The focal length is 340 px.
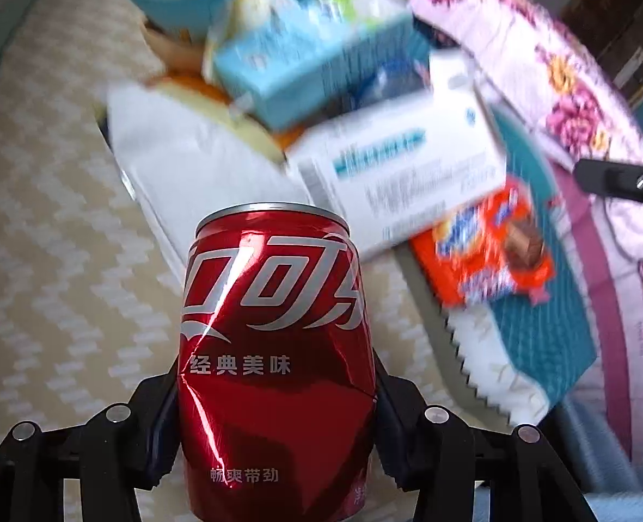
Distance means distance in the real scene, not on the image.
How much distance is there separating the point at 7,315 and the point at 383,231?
0.207 meters

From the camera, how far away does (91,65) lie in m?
0.192

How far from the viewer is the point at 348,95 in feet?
0.650

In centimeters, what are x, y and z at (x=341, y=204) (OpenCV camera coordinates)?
(1.1, -3.0, 17.6)

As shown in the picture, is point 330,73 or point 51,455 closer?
point 51,455

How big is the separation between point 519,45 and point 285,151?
0.691 metres

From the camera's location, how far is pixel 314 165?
0.576 ft

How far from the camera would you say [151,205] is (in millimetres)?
146

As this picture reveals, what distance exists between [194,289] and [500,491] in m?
0.099

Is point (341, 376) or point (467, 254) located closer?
point (341, 376)

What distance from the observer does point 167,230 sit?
14.6 centimetres

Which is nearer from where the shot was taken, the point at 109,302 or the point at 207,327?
the point at 207,327

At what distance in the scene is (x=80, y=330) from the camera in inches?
5.02

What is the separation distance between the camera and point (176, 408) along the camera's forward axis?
0.081 m

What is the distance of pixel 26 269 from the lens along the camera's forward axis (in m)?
0.126

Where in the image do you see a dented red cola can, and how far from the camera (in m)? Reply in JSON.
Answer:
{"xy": [274, 365], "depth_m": 0.080}

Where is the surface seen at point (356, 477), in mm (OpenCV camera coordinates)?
(12, 60, 80)

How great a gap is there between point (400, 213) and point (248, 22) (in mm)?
148
